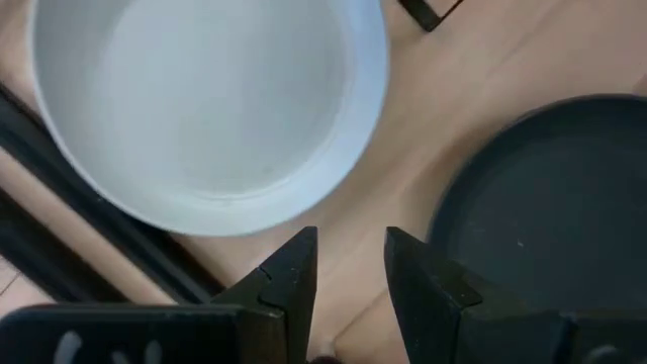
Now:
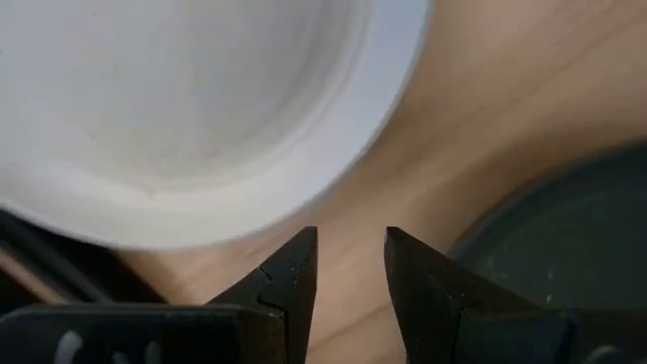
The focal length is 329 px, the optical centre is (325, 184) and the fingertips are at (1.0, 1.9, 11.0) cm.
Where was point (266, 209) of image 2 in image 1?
[300, 206]
